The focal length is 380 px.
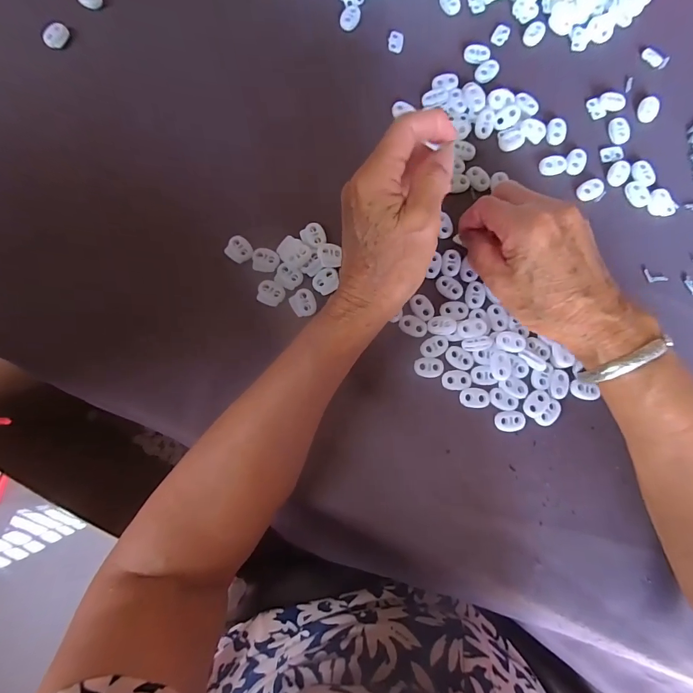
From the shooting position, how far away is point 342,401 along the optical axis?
0.297m

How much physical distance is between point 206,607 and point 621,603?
292 mm

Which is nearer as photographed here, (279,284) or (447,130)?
(447,130)

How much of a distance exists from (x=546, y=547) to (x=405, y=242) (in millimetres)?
246

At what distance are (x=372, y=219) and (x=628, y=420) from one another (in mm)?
203

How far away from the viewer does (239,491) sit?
23.0cm

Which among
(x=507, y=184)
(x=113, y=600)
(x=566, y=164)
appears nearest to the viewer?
(x=113, y=600)

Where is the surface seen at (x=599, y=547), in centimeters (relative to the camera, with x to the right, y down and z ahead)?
(18.8, 14.9, 28.2)

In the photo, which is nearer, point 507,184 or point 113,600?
point 113,600

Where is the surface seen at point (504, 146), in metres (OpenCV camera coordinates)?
(0.136, -0.172, 0.327)

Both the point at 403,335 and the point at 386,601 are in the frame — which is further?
the point at 386,601

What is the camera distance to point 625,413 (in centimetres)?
24.0

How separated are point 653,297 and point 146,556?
0.415m

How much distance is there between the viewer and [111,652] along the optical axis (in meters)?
0.199

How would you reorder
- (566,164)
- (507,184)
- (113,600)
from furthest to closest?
(566,164), (507,184), (113,600)

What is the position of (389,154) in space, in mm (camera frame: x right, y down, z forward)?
(25, -112, 221)

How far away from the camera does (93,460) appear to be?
559 millimetres

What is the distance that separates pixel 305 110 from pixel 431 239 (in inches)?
9.66

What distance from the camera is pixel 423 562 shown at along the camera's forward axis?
0.299 m

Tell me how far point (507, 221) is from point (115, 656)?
0.340 metres

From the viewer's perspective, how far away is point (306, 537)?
12.69 inches

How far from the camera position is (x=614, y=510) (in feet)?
0.932

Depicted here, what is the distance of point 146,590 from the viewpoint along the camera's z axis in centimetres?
22.3
